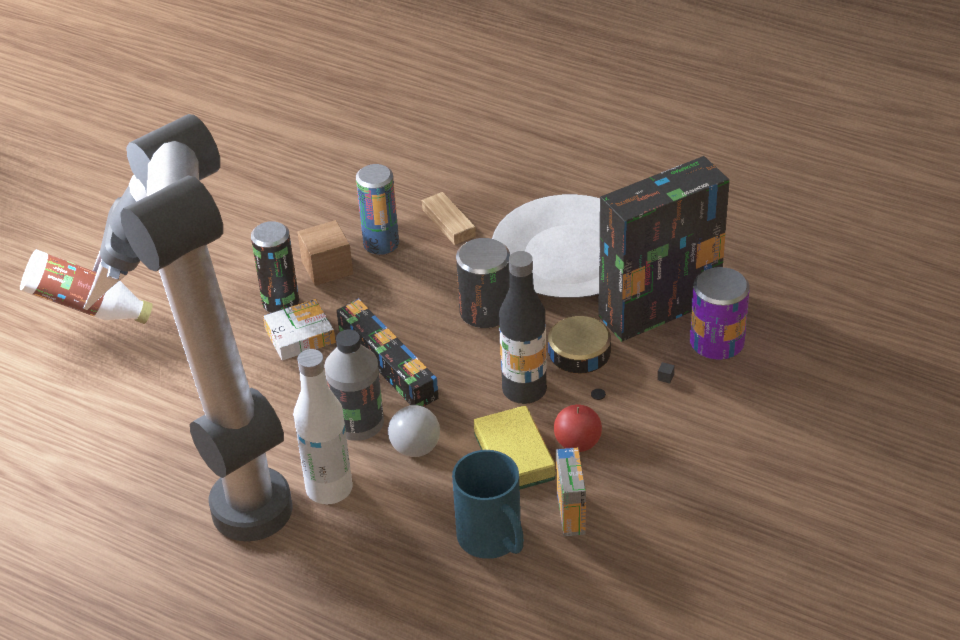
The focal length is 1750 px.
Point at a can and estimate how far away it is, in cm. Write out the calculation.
Location: (719, 313)
Edge pixels: (717, 359), (722, 267)
Span in pixels = √((722 - 717)² + (359 - 267)²) = 92 px
True span ≈ 12.6 cm
Distance from the camera = focal length · true span / span in pixels = 1750 · 12.6 / 92 = 239.7 cm
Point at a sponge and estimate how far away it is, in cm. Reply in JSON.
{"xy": [517, 444], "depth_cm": 223.5}
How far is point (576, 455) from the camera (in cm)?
214.7
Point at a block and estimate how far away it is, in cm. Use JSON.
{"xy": [448, 218], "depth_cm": 258.0}
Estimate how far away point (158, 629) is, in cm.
208.1
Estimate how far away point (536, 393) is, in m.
2.321
